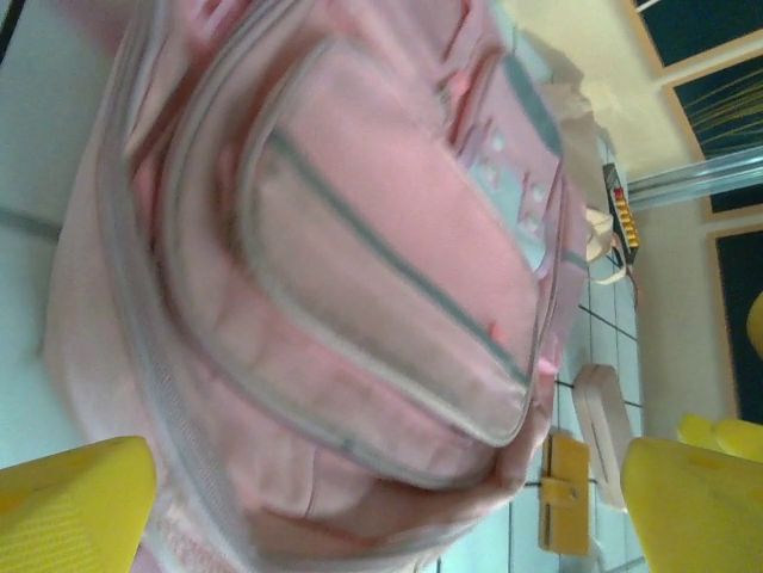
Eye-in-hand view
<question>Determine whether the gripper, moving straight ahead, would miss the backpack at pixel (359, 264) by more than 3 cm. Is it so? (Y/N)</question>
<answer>N</answer>
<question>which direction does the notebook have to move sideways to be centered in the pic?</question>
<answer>left</answer>
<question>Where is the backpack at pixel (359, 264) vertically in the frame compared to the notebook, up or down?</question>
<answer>up</answer>
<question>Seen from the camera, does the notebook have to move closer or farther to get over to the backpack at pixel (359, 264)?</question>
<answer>closer</answer>
